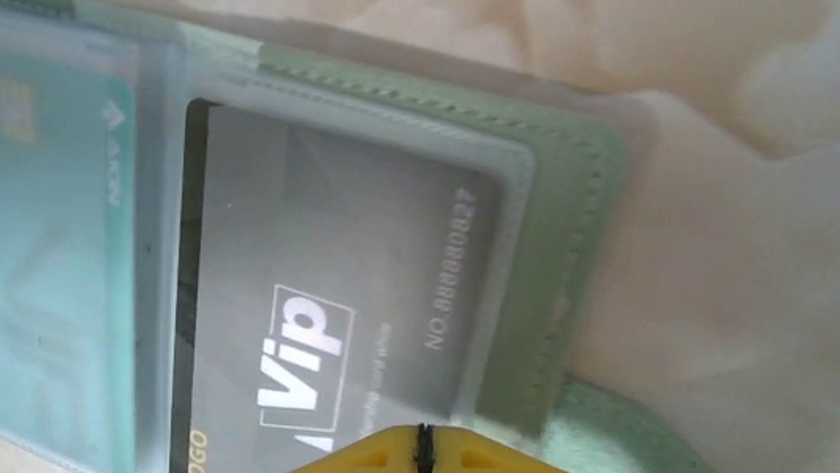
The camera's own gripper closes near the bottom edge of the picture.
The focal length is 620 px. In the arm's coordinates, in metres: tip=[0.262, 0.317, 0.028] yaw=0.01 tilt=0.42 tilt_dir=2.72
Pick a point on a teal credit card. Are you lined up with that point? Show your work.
Teal credit card: pixel (30, 282)
Going straight down, the gripper lands at: (453, 417)
Offset right in the image ≈ -0.085 m
Offset up in the image ≈ 0.015 m
Image right, in the arm's axes = (cos(yaw), sin(yaw)) = (cos(0.01), sin(0.01)) = (1.000, 0.010)
Image up, in the arm's axes = (-sin(yaw), cos(yaw)) = (-0.010, 1.000)
Move = offset right × image right + offset up × image up = -0.085 × (1.000, 0.010) + 0.015 × (-0.010, 1.000) = (-0.085, 0.014) m
New position = tip + move = (0.262, 0.317) + (-0.085, 0.014) = (0.177, 0.331) m
Length of the move = √((-0.085)² + 0.014²) = 0.086 m
Lined up (within 0.02 m)? 0.086 ≥ 0.02, so no
